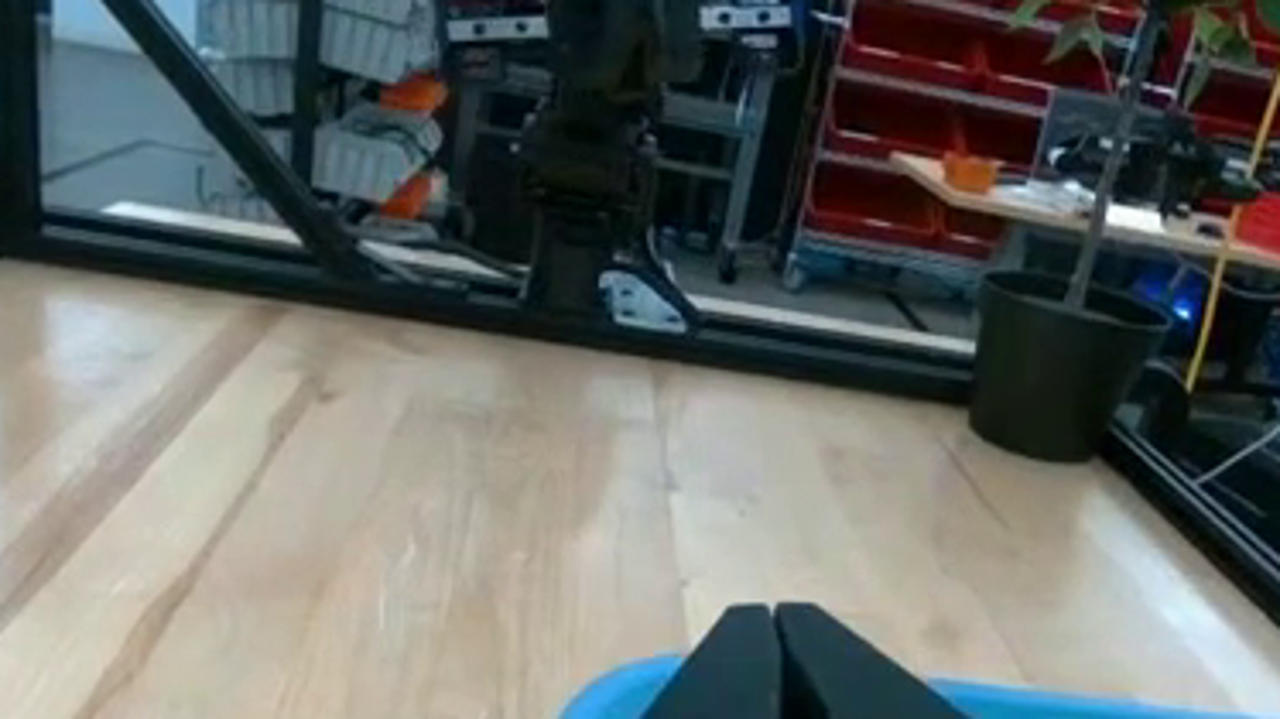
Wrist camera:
width of the black pot (millimeters) = 89
the black pot observed depth (millimeters) = 649
